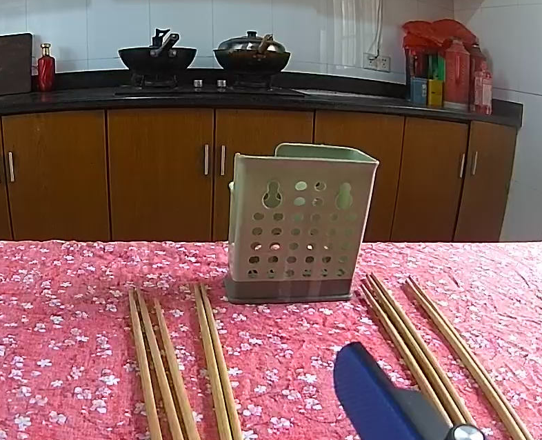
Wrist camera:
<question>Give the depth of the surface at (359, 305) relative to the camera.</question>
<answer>Approximately 422 mm.</answer>
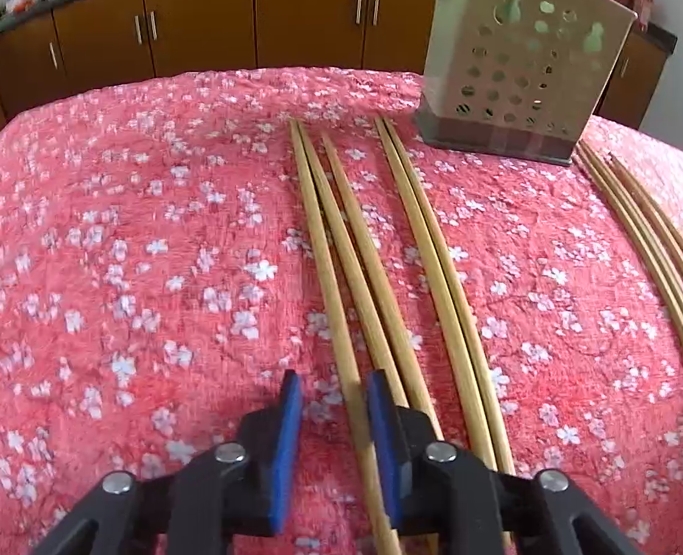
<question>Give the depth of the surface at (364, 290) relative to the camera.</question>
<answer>Approximately 156 mm.</answer>
